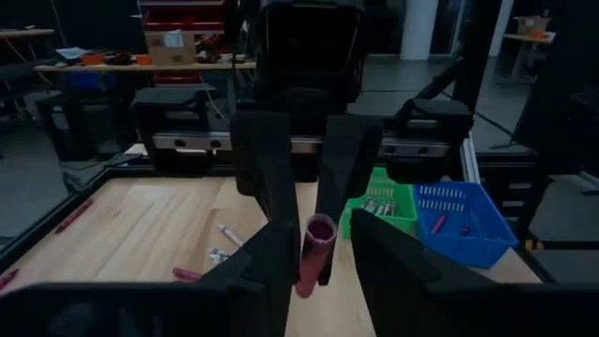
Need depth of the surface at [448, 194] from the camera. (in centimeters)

50.9 cm

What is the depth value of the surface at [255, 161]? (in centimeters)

14.9 cm

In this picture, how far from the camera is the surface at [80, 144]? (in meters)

2.562 m

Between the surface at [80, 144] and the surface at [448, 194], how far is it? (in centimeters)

297.0 cm

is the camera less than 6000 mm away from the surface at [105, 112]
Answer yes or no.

Yes

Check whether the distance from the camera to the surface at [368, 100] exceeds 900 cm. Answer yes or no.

No

